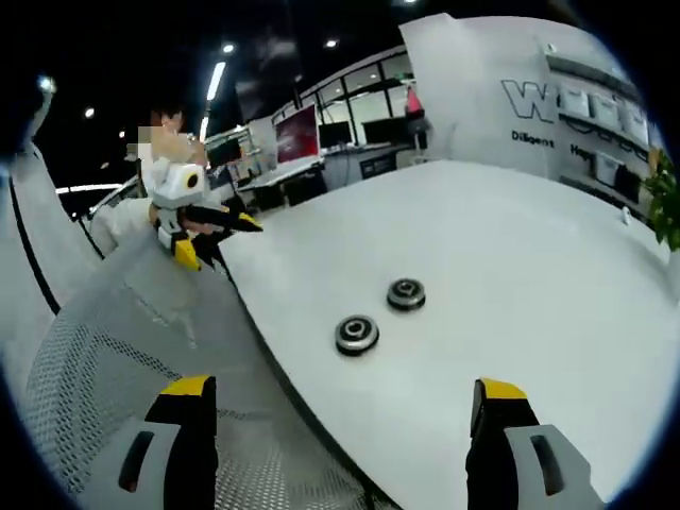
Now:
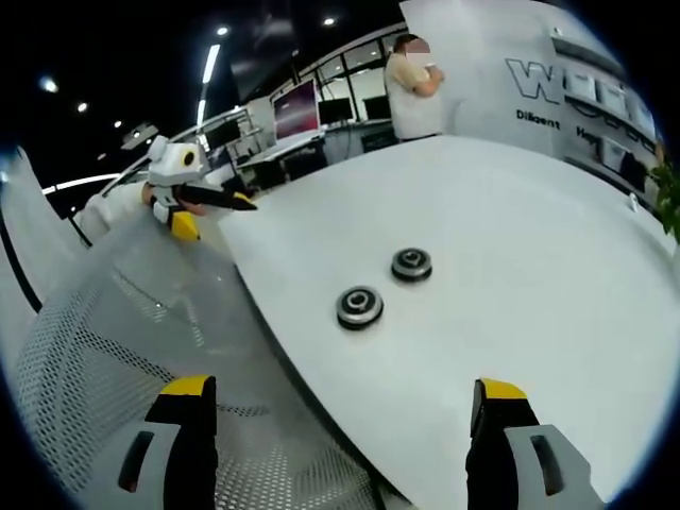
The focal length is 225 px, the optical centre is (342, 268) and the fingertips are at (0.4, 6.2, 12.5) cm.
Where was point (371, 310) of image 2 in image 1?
[367, 337]
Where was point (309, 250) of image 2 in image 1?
[308, 277]
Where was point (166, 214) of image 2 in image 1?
[169, 240]
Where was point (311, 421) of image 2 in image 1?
[309, 436]
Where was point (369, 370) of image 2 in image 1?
[366, 393]
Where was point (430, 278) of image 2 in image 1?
[424, 307]
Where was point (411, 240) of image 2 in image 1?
[406, 269]
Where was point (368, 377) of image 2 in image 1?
[365, 400]
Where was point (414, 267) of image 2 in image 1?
[408, 296]
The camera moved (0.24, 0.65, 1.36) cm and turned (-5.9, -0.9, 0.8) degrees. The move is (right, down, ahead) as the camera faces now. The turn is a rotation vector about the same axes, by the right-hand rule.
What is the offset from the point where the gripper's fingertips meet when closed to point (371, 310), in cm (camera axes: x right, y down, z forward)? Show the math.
In image 1: (367, 337)
Lens distortion: small
Corrected for the turn = (367, 337) rotated by (5.9, 0.9, -0.8) degrees = (371, 312)
Shift in y = 312 - 310 = 2 px, too small to triangulate
Depth by eye ≈ 19.0 cm
Right of the camera = (x - centre x) × depth / focal length = (371 - 342) × 19.0 / 225 = 2.4 cm
Down from the camera = (y - centre y) × depth / focal length = (310 - 268) × 19.0 / 225 = 3.5 cm
From the fingertips = (right, down, depth) - fingertips = (2.4, 3.5, 19.0) - (0.4, 6.2, 12.5) = (2.0, -2.7, 6.5) cm
Is that point where the fingertips would close? no
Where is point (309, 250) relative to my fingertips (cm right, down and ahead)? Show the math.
In image 1: (308, 277)
Lens distortion: small
Corrected for the turn = (308, 277) rotated by (5.9, 0.9, -0.8) degrees = (312, 254)
Shift in y = 254 - 250 = 4 px, too small to triangulate
Depth by eye ≈ 32.1 cm
Right of the camera = (x - centre x) × depth / focal length = (309 - 342) × 32.1 / 225 = -4.7 cm
Down from the camera = (y - centre y) × depth / focal length = (250 - 268) × 32.1 / 225 = -2.6 cm
From the fingertips = (right, down, depth) - fingertips = (-4.7, -2.6, 32.1) - (0.4, 6.2, 12.5) = (-5.1, -8.8, 19.6) cm
Is that point where the fingertips would close? no
